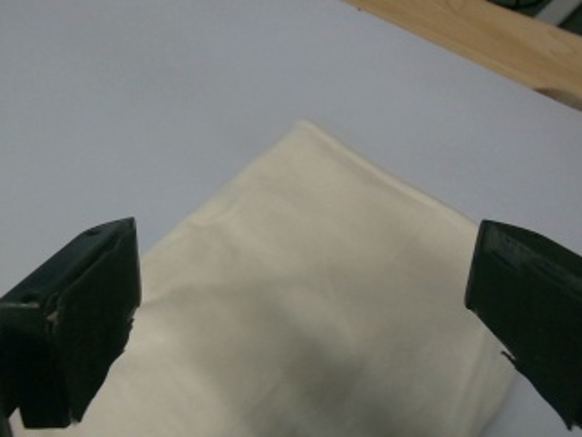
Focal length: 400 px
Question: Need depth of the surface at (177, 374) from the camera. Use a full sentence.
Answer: The surface at (177, 374) appears at a camera distance of 0.172 metres.

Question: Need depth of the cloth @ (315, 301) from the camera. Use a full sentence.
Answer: The cloth @ (315, 301) appears at a camera distance of 0.188 metres.

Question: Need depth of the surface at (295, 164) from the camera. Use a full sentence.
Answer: The surface at (295, 164) appears at a camera distance of 0.228 metres.

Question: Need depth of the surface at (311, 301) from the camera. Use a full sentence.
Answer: The surface at (311, 301) appears at a camera distance of 0.188 metres.

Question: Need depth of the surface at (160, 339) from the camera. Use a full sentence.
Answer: The surface at (160, 339) appears at a camera distance of 0.179 metres.

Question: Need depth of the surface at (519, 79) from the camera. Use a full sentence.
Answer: The surface at (519, 79) appears at a camera distance of 0.291 metres.

